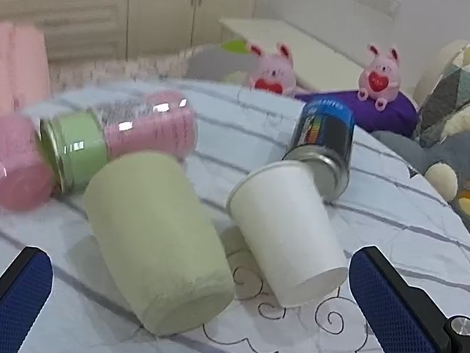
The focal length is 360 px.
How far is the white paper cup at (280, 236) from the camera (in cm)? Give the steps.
Physical size: about 5.8 cm
Endpoints: (250, 249), (328, 218)
Apparent size = sqrt((328 - 250)^2 + (249 - 218)^2) = 84 px
Distance from the camera = focal length * physical size / apparent size = 360 * 5.8 / 84 = 24.9 cm
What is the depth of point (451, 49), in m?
0.856
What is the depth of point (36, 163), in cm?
26.5
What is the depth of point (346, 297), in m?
0.239
